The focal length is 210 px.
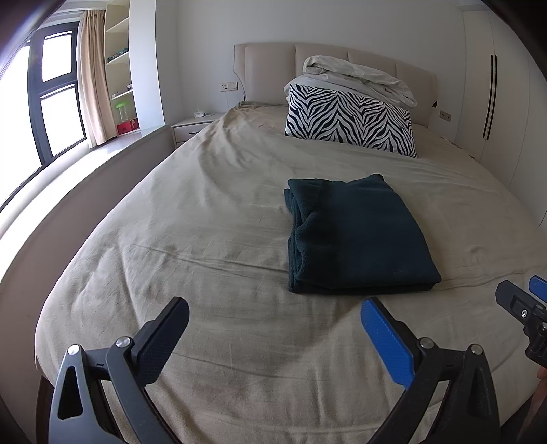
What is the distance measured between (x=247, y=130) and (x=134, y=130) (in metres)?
1.891

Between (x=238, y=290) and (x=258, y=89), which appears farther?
(x=258, y=89)

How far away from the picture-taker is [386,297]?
0.833 feet

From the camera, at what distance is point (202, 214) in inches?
15.29

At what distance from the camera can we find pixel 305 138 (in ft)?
2.648

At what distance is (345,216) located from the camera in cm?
32.7

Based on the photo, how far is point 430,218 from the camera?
1.262 ft

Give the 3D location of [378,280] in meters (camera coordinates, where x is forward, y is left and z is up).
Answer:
(0.249, -0.139, -0.057)

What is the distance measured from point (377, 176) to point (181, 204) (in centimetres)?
46.4

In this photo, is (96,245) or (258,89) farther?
(258,89)

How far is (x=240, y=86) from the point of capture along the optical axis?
1.673m

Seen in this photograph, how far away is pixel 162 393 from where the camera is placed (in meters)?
0.160

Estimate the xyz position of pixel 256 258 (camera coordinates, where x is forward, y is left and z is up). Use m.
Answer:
(0.308, 0.025, -0.032)

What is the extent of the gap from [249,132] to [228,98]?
1.357 metres

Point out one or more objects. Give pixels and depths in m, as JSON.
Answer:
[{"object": "nightstand", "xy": [195, 128], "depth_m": 1.583}, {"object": "beige bed sheet", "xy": [205, 239], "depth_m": 0.339}, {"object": "dark teal garment", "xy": [356, 235], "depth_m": 0.297}]

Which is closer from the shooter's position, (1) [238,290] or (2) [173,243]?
(1) [238,290]

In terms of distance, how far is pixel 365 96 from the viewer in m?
0.751

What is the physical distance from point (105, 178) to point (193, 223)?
127.5 centimetres
